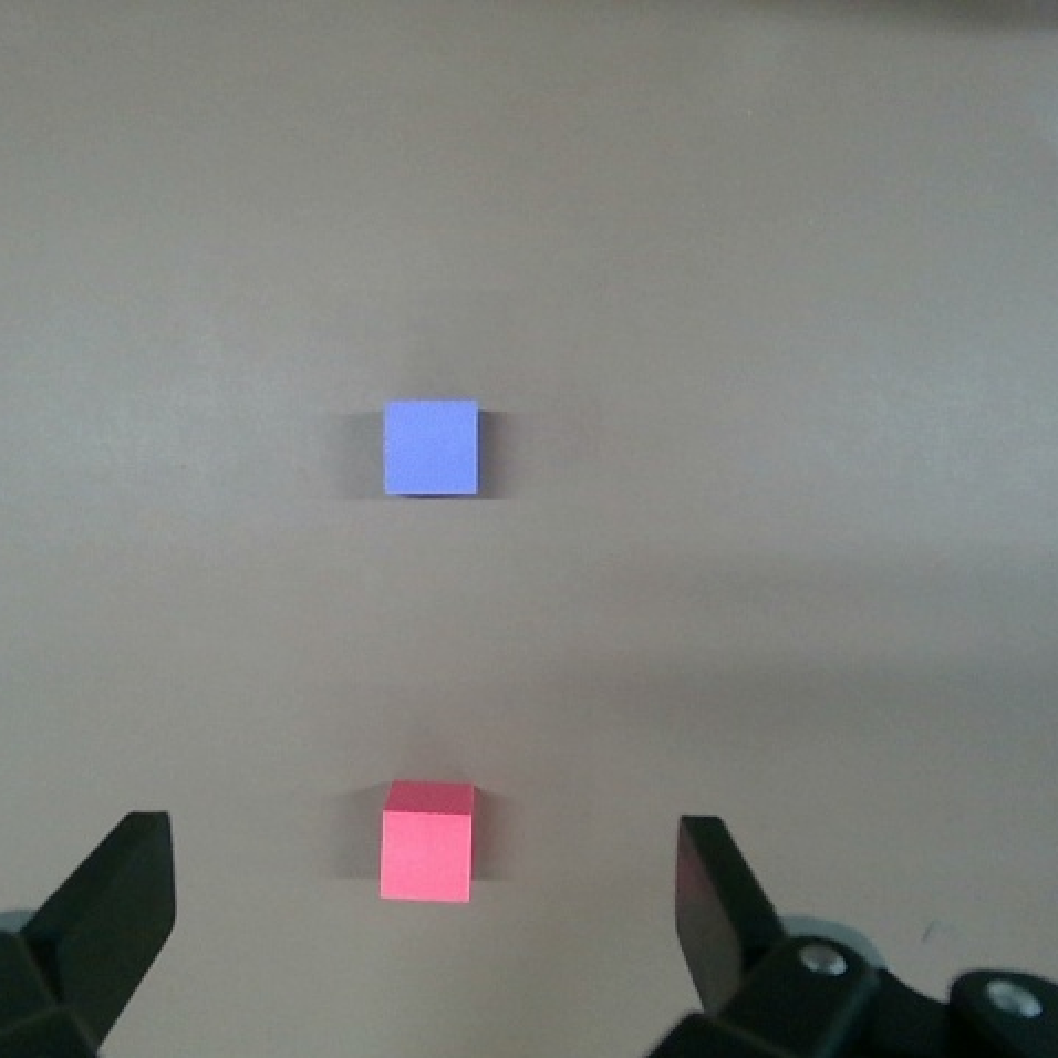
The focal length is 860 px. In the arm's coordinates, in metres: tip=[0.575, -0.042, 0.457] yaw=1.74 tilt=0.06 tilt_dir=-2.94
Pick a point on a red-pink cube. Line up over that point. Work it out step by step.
Red-pink cube: at (423, 813)
Where the gripper would land: (467, 610)
Gap right in the image ≈ -0.031 m
Gap up in the image ≈ -0.132 m
Image right, in the arm's axes = (cos(yaw), sin(yaw)) = (cos(1.74), sin(1.74)) = (-0.168, 0.986)
Image up, in the arm's axes = (-sin(yaw), cos(yaw)) = (-0.986, -0.168)
Move = gap right · image right + gap up · image up = -0.031 · (-0.168, 0.986) + (-0.132) · (-0.986, -0.168) = (0.135, -0.008) m
New position = tip + move = (0.575, -0.042) + (0.135, -0.008) = (0.710, -0.050) m
Length of the move = √(0.135² + (-0.008)²) = 0.135 m
Already lined up (within 0.02 m)? 0.135 ≥ 0.02, so no
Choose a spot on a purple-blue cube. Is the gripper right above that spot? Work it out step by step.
Purple-blue cube: at (430, 432)
Where the gripper would land: (467, 610)
Gap right in the image ≈ -0.021 m
Gap up in the image ≈ 0.123 m
Image right, in the arm's axes = (cos(yaw), sin(yaw)) = (cos(1.74), sin(1.74)) = (-0.168, 0.986)
Image up, in the arm's axes = (-sin(yaw), cos(yaw)) = (-0.986, -0.168)
Move = gap right · image right + gap up · image up = -0.021 · (-0.168, 0.986) + 0.123 · (-0.986, -0.168) = (-0.118, -0.041) m
New position = tip + move = (0.575, -0.042) + (-0.118, -0.041) = (0.457, -0.083) m
Length of the move = √((-0.118)² + (-0.041)²) = 0.125 m
Lined up (within 0.02 m)? 0.125 ≥ 0.02, so no
